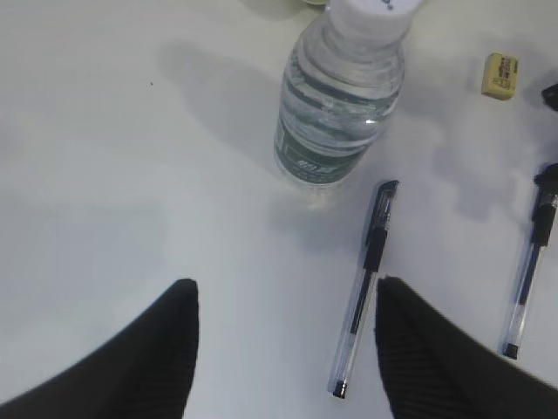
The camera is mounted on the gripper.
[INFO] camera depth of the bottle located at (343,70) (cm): 17.8
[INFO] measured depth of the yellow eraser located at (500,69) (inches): 13.3
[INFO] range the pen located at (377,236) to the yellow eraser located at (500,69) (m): 0.168
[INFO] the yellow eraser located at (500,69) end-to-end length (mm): 35
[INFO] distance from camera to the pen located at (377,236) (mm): 302
